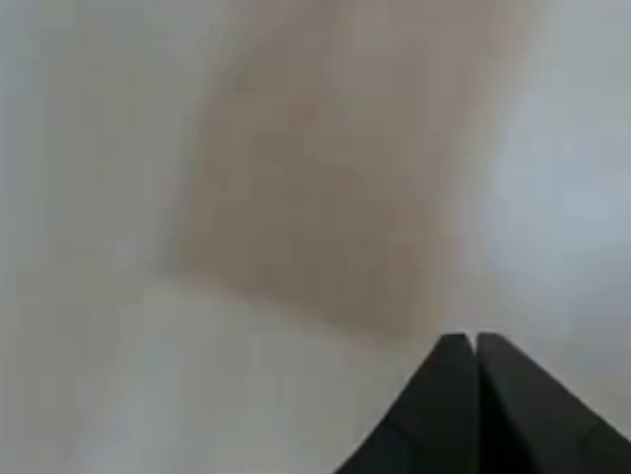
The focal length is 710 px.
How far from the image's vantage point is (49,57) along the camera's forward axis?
0.424 ft

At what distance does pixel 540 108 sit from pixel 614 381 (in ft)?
0.17

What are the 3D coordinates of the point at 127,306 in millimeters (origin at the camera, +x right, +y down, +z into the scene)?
(-32, 12, 130)

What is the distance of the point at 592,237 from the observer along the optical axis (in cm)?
12.2

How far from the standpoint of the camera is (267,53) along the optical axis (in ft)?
0.41

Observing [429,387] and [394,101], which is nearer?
[429,387]

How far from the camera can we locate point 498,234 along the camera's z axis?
124 mm

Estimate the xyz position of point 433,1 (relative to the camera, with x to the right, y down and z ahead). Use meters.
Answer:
(0.021, -0.041, 0.123)

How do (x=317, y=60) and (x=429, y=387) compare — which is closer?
(x=429, y=387)

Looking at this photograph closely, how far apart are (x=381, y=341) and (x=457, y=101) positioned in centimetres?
4.4

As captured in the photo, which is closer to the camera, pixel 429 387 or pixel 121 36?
pixel 429 387

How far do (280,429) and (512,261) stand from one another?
0.05 meters

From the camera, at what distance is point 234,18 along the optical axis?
0.414 feet

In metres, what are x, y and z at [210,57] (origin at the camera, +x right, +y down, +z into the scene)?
(-0.018, -0.031, 0.127)

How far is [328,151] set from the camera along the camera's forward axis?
4.95 inches

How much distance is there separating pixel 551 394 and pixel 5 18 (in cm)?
10.9

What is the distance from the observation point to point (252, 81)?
0.13m

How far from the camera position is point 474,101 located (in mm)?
123

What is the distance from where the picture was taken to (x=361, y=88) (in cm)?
12.5

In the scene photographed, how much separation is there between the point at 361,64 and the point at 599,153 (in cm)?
4.5
